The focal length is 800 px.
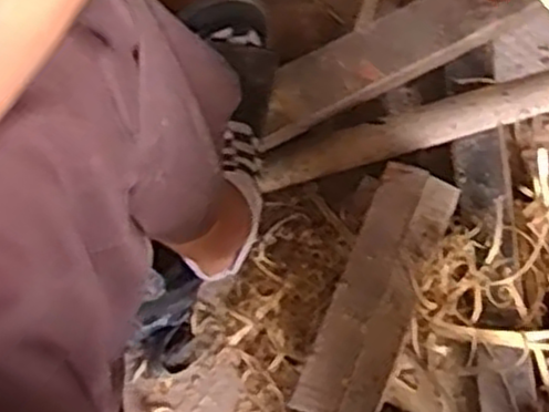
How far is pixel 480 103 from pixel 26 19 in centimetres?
59.1

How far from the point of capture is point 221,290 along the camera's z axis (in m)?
0.864

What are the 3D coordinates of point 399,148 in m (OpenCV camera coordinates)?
(0.132, -0.060, 0.824)

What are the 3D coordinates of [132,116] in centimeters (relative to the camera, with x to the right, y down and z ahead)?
(-7.4, -4.9, 44.2)

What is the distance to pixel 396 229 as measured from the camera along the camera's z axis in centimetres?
76.8

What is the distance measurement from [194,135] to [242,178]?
22.4cm

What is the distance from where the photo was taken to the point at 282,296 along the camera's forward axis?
0.833 metres

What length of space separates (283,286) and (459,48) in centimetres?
30.6

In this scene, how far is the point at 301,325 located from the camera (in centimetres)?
82.5

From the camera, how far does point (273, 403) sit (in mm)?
832

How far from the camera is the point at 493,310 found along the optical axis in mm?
761

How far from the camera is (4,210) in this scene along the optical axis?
0.385 meters

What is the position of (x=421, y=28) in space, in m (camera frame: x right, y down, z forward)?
(0.154, -0.185, 0.805)

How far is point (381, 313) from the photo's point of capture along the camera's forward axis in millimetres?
756

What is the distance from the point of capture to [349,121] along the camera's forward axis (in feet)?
2.845

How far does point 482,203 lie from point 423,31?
0.618ft

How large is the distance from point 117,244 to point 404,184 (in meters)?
0.396
